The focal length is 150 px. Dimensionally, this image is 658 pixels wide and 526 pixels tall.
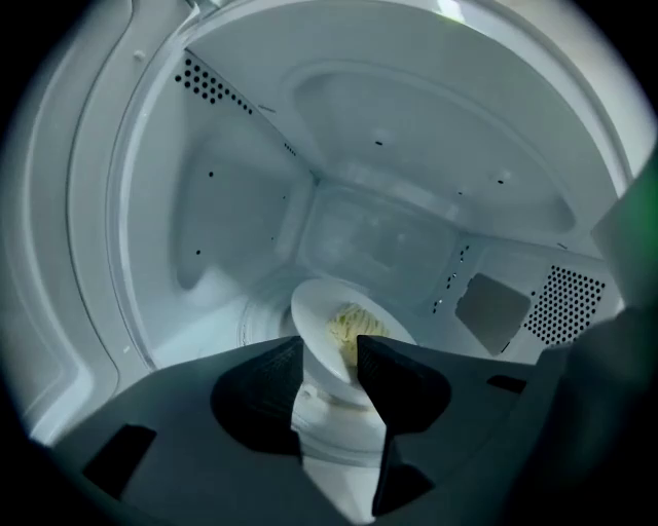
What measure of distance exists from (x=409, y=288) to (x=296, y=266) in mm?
203

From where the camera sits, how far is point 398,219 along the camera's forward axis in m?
0.238

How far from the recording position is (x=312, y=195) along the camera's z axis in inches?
9.46

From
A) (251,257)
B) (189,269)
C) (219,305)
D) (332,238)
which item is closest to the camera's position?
(189,269)

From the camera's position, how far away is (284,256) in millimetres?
245

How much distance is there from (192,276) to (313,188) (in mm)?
206

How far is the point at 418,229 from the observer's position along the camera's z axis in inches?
9.24

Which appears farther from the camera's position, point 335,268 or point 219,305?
point 335,268

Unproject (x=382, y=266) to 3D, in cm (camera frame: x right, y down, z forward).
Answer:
(9.2, 1.0, 26.1)

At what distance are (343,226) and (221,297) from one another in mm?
203

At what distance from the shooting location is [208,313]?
0.364 ft

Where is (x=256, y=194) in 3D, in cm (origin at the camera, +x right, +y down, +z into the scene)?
(-7.4, -6.6, 14.1)

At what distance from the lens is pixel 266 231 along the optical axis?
0.186 metres

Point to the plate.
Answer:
(314, 320)

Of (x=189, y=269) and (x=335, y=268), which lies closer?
(x=189, y=269)

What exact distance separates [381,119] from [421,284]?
25.0cm

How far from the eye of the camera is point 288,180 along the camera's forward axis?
7.31 inches

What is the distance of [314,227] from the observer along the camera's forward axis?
0.259m
